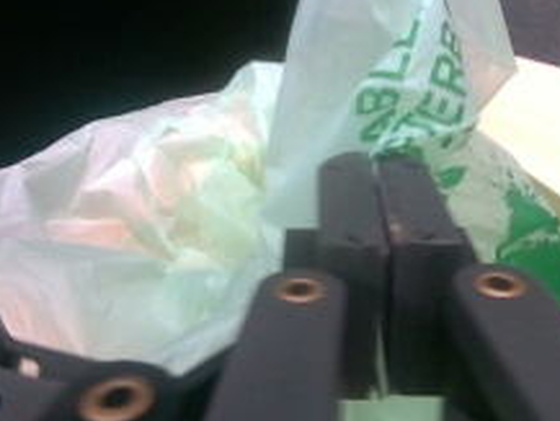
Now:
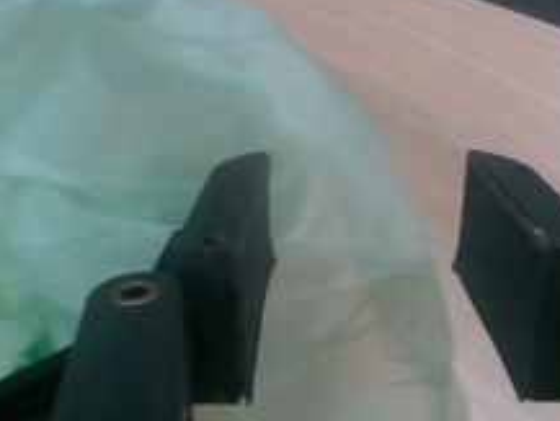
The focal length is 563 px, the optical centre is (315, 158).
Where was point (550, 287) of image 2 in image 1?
on the gripper
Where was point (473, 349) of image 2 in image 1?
out of view
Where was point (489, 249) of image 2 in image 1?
on the gripper
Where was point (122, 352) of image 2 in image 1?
on the gripper
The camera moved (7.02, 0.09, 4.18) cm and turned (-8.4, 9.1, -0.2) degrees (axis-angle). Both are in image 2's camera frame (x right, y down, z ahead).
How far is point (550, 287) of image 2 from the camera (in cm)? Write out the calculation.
Match in image 1: it moves with the camera, so can't triangulate
Estimated depth ≈ 7.2 cm
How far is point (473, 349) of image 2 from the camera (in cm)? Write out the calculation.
Match in image 1: out of view, so can't triangulate
Estimated depth ≈ 24.6 cm
